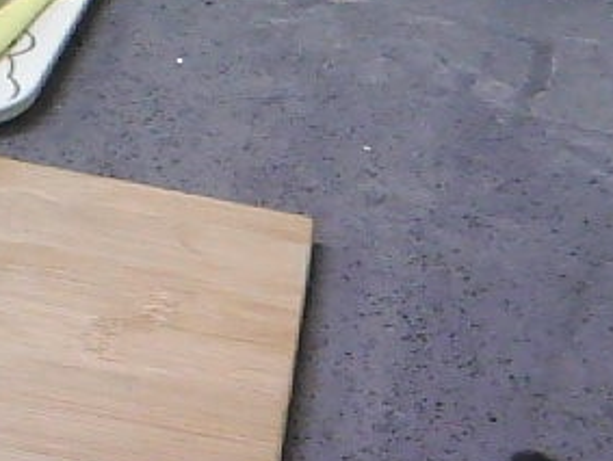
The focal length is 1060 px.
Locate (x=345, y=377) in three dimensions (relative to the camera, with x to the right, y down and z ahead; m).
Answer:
(0.015, 0.056, 0.404)

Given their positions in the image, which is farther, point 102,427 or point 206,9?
point 206,9

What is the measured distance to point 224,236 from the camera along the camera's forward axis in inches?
17.11

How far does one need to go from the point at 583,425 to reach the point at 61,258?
0.685ft

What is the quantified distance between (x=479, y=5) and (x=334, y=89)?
17.3 centimetres

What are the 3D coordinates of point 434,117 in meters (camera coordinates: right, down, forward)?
(0.069, -0.061, 0.580)

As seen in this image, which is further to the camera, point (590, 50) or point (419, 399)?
point (590, 50)

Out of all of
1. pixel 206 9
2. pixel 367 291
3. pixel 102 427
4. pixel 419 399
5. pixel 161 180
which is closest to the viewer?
pixel 102 427

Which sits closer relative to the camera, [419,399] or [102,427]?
[102,427]

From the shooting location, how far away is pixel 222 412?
1.180ft

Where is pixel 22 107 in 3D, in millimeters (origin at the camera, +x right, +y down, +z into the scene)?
(-134, -58, 501)

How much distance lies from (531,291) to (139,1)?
305mm

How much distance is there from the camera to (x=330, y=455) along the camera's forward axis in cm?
37.2

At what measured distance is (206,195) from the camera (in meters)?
0.49

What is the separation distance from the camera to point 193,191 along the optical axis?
487 millimetres

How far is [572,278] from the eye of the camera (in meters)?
0.48

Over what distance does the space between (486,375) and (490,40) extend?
309 millimetres

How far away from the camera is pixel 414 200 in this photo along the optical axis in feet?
1.68

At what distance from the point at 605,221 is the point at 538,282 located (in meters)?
0.07

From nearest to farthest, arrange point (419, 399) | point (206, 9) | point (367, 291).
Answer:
1. point (419, 399)
2. point (367, 291)
3. point (206, 9)

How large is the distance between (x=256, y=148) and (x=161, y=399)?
19.4 cm

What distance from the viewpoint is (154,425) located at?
35.0 centimetres

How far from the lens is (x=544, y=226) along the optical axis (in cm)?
51.2
